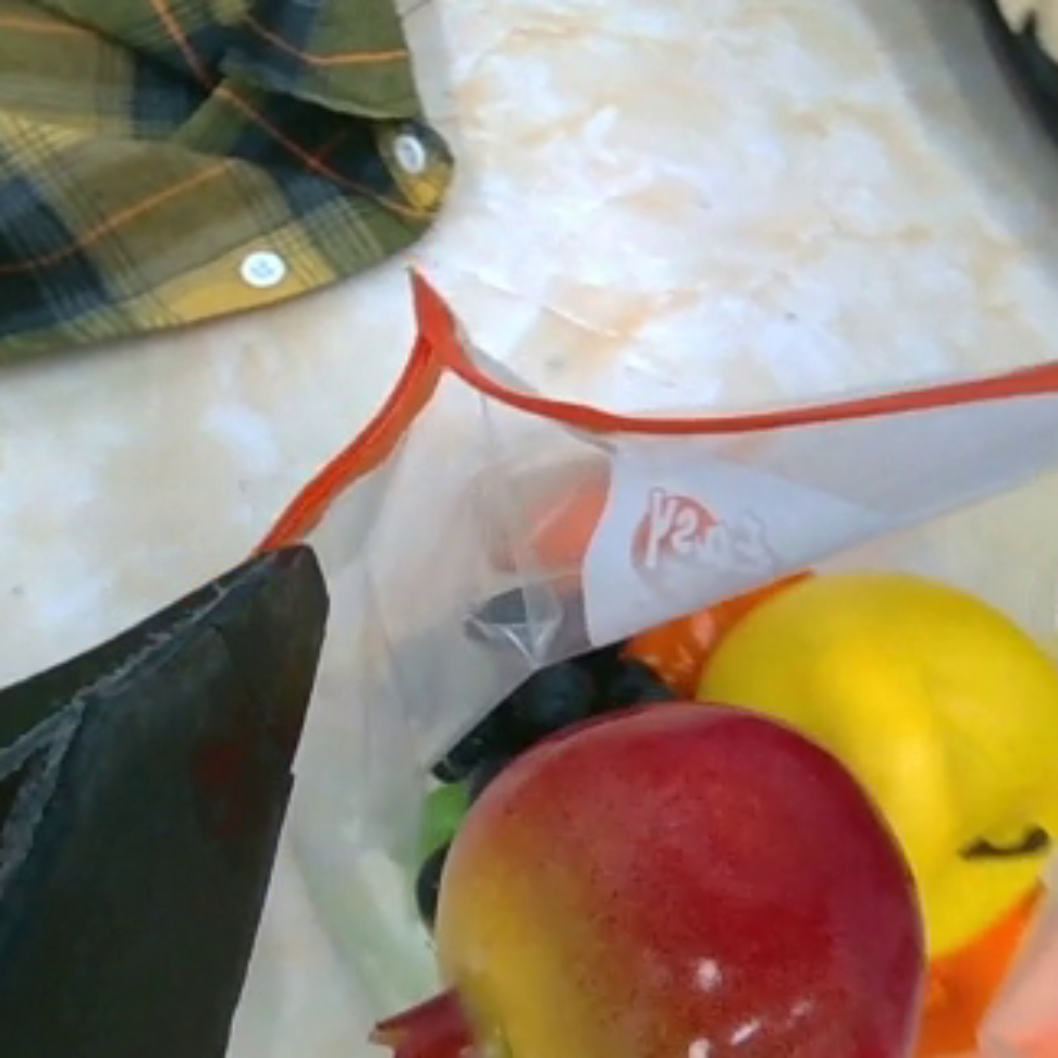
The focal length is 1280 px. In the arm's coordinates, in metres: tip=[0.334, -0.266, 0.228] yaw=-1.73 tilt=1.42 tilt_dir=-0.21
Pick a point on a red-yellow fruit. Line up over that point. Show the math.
Red-yellow fruit: pixel (671, 945)
Going straight down, the gripper lands at: (457, 908)
Error right in the image ≈ 0.009 m
Error up in the image ≈ -0.034 m
Image right, in the arm's axes = (cos(yaw), sin(yaw)) = (cos(-1.73), sin(-1.73)) = (-0.159, -0.987)
Image up, in the arm's axes = (-sin(yaw), cos(yaw)) = (0.987, -0.159)
Move = error right × image right + error up × image up = 0.009 × (-0.159, -0.987) + (-0.034) × (0.987, -0.159) = (-0.035, -0.003) m
Target = tip + move = (0.334, -0.266) + (-0.035, -0.003) = (0.299, -0.269) m
Distance to move = √((-0.035)² + (-0.003)²) = 0.035 m
Lined up before the move (within 0.02 m)? 0.035 ≥ 0.02, so no
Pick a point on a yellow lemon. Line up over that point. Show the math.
Yellow lemon: pixel (915, 693)
Going straight down, the gripper lands at: (457, 908)
Error right in the image ≈ 0.070 m
Error up in the image ≈ 0.022 m
Image right, in the arm's axes = (cos(yaw), sin(yaw)) = (cos(-1.73), sin(-1.73)) = (-0.159, -0.987)
Image up, in the arm's axes = (-sin(yaw), cos(yaw)) = (0.987, -0.159)
Move = error right × image right + error up × image up = 0.070 × (-0.159, -0.987) + 0.022 × (0.987, -0.159) = (0.011, -0.073) m
Target = tip + move = (0.334, -0.266) + (0.011, -0.073) = (0.345, -0.339) m
Distance to move = √(0.011² + (-0.073)²) = 0.074 m
Lined up before the move (within 0.02 m)? 0.074 ≥ 0.02, so no
